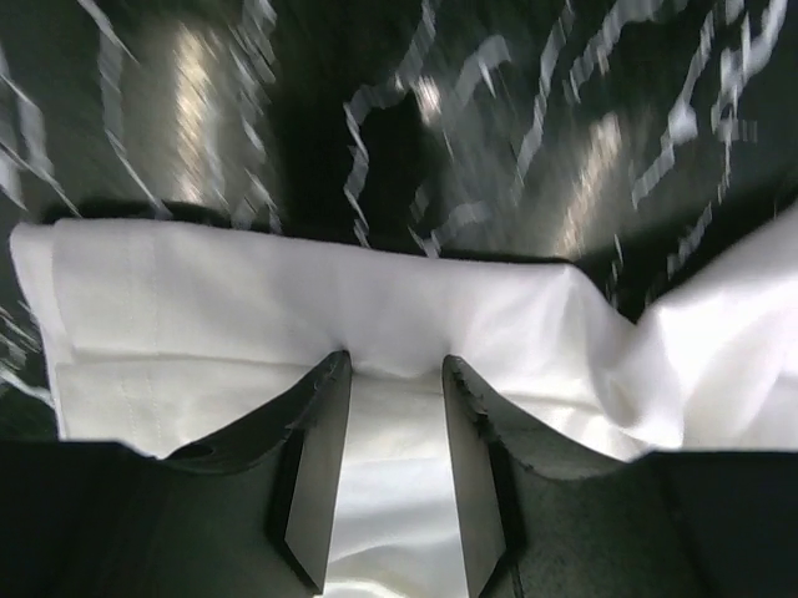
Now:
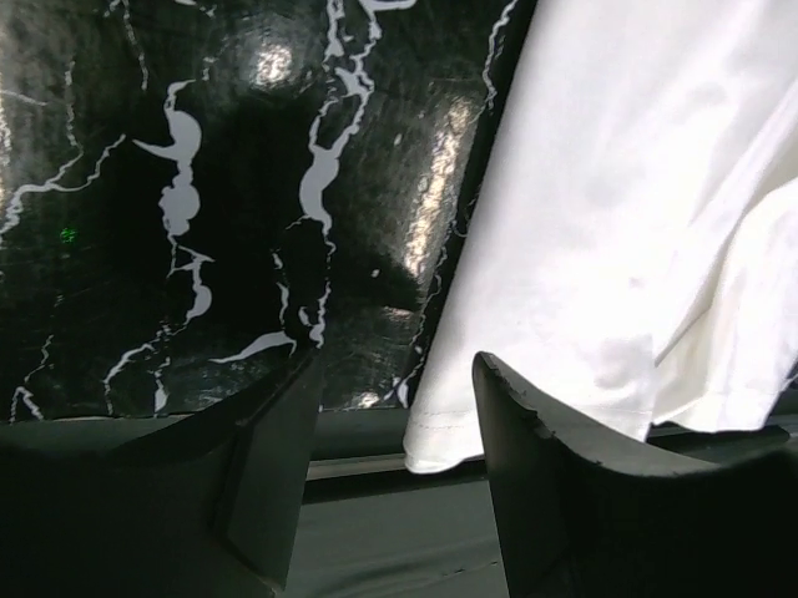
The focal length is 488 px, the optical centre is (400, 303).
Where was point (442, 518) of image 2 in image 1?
out of view
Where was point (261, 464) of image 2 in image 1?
on the gripper
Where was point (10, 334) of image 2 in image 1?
out of view
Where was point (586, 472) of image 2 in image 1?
on the gripper
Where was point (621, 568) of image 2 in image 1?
on the gripper
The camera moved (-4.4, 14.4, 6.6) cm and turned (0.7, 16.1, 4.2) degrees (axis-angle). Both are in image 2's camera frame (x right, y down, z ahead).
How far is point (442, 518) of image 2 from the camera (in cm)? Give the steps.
In image 1: out of view, so can't triangulate
Depth by eye ≈ 21.9 cm
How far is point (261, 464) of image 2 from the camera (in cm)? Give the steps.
In image 1: it moves with the camera, so can't triangulate
Depth by eye ≈ 9.0 cm
